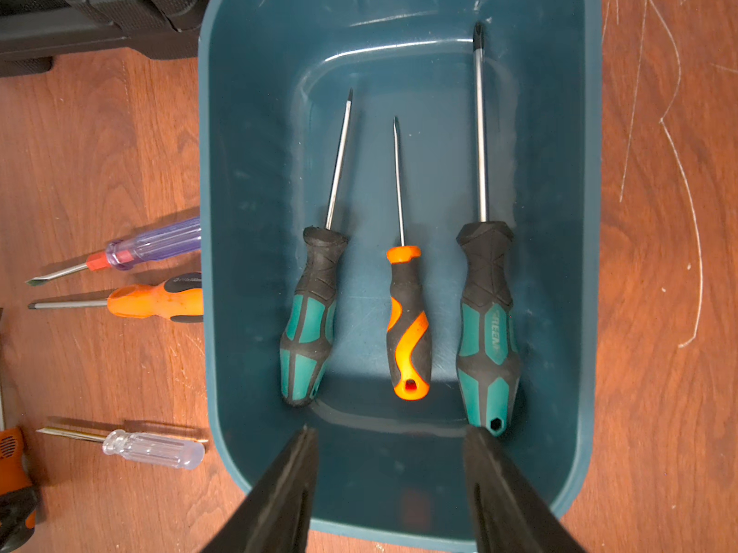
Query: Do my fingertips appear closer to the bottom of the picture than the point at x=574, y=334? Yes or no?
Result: yes
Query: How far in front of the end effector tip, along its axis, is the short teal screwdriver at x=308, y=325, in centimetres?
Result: 8.0 cm
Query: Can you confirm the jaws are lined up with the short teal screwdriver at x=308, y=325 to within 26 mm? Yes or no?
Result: no
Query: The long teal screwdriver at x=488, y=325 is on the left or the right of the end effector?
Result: right
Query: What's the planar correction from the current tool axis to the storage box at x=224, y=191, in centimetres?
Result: 8.5 cm to the left, 5.4 cm up
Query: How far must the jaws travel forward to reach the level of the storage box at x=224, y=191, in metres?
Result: 0.088 m
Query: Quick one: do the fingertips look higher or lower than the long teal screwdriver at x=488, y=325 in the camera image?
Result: lower
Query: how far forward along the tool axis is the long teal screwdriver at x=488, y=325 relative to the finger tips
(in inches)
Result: 2.6 in
